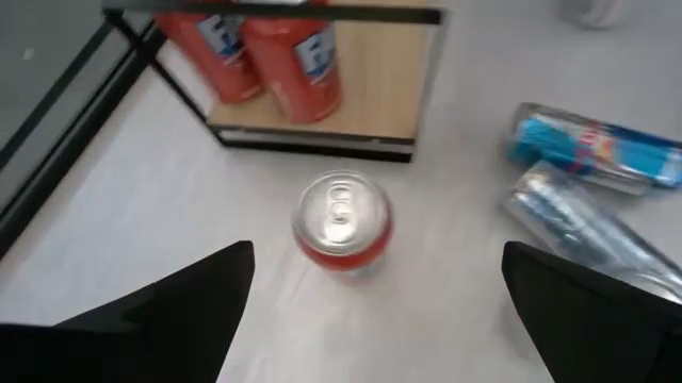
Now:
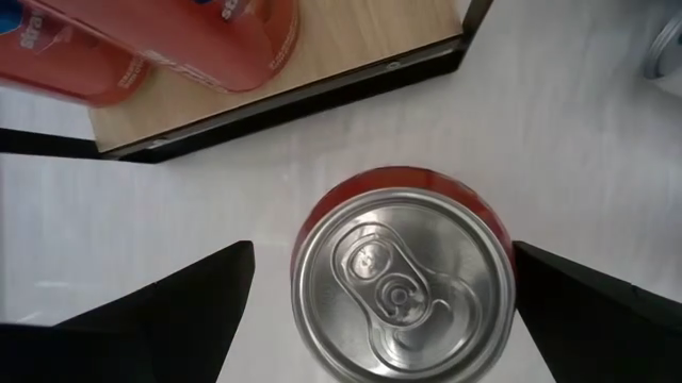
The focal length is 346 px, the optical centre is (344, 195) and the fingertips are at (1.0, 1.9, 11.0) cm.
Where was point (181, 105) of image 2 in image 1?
[262, 118]
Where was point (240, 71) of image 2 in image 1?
[301, 112]
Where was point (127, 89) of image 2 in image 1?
[242, 99]
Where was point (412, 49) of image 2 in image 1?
[386, 137]
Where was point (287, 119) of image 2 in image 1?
[311, 152]
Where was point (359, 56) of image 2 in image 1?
[360, 130]
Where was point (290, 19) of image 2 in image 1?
[335, 98]
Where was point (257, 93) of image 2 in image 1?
[303, 127]
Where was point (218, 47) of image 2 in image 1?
[302, 95]
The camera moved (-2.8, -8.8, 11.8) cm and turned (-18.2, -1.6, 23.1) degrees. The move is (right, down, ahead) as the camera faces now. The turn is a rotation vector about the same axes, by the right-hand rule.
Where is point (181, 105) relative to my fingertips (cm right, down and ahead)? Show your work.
Same point in image 1: (262, 118)
Lens distortion: small
Corrected for the turn = (262, 118) rotated by (18.2, 1.6, -23.1) degrees = (214, 37)
Shift in y = 37 - 105 = -68 px
Pixels from centre = 37 - 195 = -158 px
Depth = (focal length × move down - pixels from centre × move ahead) / shift = (346 × (-8.8) - (-158) × 11.8) / (-68) = (-3044.8 - (-1864.4)) / (-68) = -1180.4 / (-68) = 17.4 cm
Right of the camera = (x - centre x) × depth / focal length = (181 - 344) × 17.4 / 346 = -8.2 cm
Down from the camera = (y - centre y) × depth / focal length = (105 - 195) × 17.4 / 346 = -4.5 cm
From the fingertips = (right, down, depth) - fingertips = (-8.2, -4.5, 17.4) - (1.0, 1.9, 11.0) = (-9.2, -6.4, 6.4) cm
Between the fingers? no
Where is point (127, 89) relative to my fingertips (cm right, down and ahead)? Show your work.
Same point in image 1: (242, 99)
Lens distortion: small
Corrected for the turn = (242, 99) rotated by (18.2, 1.6, -23.1) degrees = (183, 25)
Shift in y = 25 - 89 = -64 px
Pixels from centre = 25 - 195 = -170 px
Depth = (focal length × move down - pixels from centre × move ahead) / shift = (346 × (-8.8) - (-170) × 11.8) / (-64) = (-3044.8 - (-2006)) / (-64) = -1038.8 / (-64) = 16.2 cm
Right of the camera = (x - centre x) × depth / focal length = (127 - 344) × 16.2 / 346 = -10.2 cm
Down from the camera = (y - centre y) × depth / focal length = (89 - 195) × 16.2 / 346 = -5.0 cm
From the fingertips = (right, down, depth) - fingertips = (-10.2, -5.0, 16.2) - (1.0, 1.9, 11.0) = (-11.2, -6.9, 5.2) cm
Between the fingers? no
